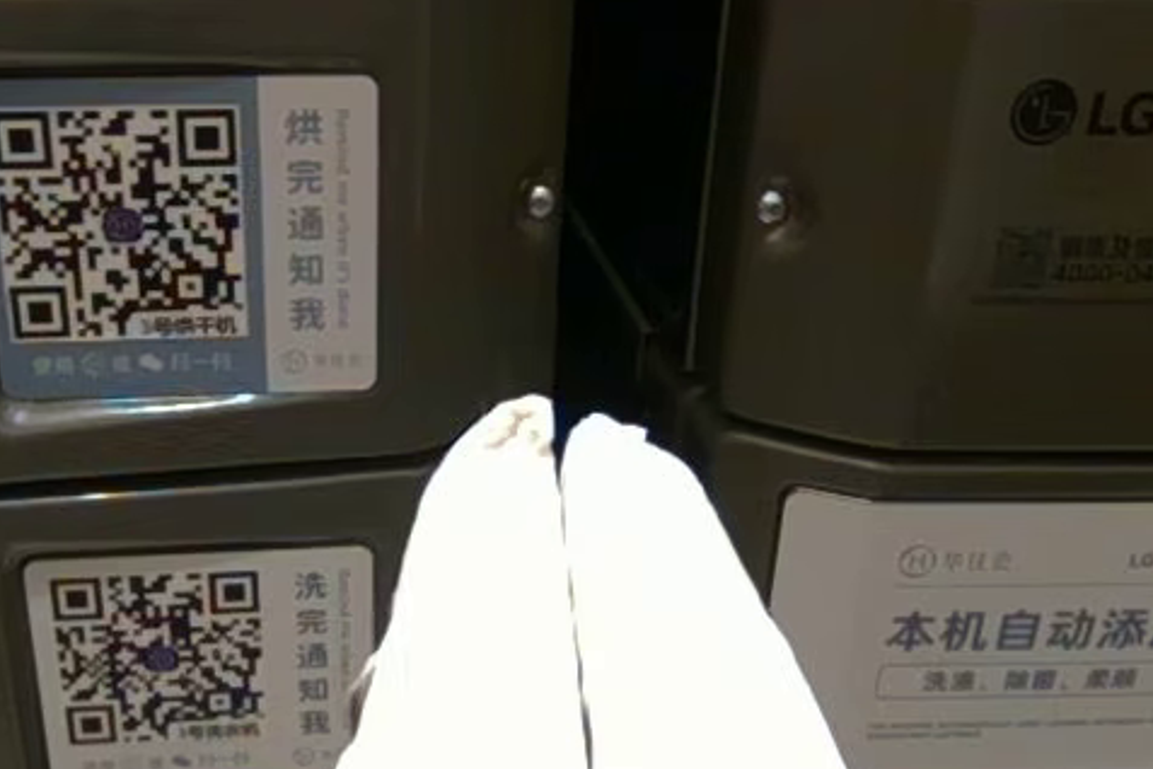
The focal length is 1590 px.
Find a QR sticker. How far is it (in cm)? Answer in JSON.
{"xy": [114, 175], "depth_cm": 39.8}
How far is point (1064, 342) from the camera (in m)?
0.438
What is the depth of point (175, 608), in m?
0.467
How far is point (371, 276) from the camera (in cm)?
42.2
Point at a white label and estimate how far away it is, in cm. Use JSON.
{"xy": [1040, 642], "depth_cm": 49.3}
